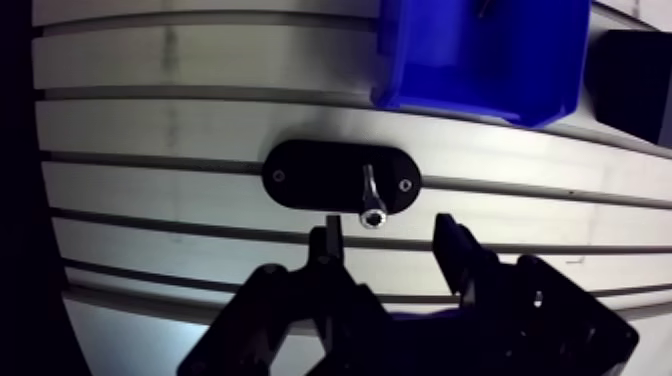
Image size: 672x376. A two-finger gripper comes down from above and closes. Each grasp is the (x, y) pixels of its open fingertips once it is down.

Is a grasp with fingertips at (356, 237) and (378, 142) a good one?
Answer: Yes

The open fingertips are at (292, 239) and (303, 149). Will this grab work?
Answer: No

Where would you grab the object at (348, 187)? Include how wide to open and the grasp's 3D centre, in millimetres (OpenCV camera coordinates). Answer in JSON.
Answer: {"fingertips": [[351, 238], [363, 139]], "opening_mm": 66, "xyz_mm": [22, 0, 234]}

